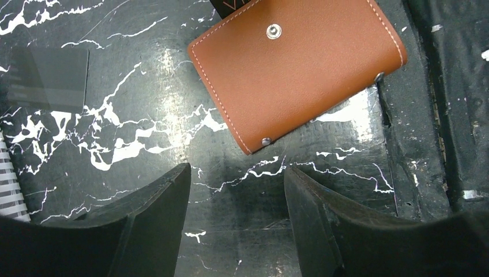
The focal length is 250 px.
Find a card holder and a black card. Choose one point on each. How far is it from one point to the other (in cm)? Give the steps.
Card holder: pixel (292, 54), depth ≈ 14.2 cm
Black card: pixel (48, 70), depth ≈ 21.2 cm
Difference in the image plane ≈ 19.6 cm
Depth difference = 21.2 - 14.2 = 7.0 cm
Total distance = √(difference in the image plane² + depth difference²) = √(19.6² + 7.0²) = 20.8 cm
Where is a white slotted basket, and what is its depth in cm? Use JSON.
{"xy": [12, 205], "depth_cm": 20.8}
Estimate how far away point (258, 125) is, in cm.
15.0
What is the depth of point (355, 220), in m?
0.067
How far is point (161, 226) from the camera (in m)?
0.097
